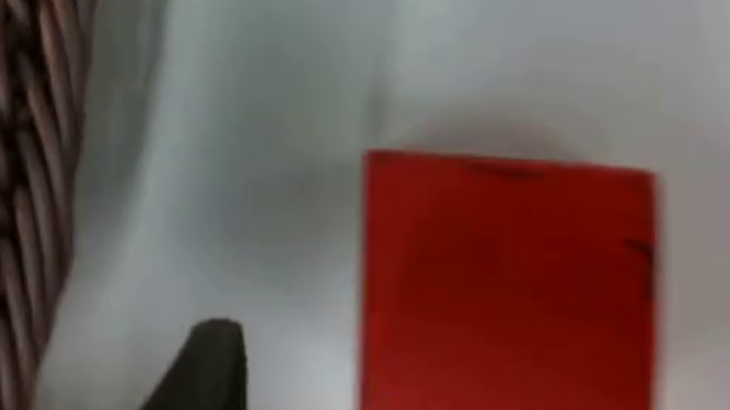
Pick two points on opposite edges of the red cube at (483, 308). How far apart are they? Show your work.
True size: about 4.7 cm
Edges: (362, 306), (655, 311)
Apparent size = sqrt((655 - 362)^2 + (311 - 306)^2) = 293 px
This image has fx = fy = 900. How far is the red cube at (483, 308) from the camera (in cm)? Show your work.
Depth = focal length * true size / apparent size = 900 * 4.7 / 293 = 14.4 cm
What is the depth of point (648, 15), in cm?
19.5
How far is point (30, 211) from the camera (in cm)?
14.5
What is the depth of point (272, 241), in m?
0.204
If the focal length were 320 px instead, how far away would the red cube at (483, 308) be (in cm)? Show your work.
Depth = focal length * true size / apparent size = 320 * 4.7 / 293 = 5.1 cm
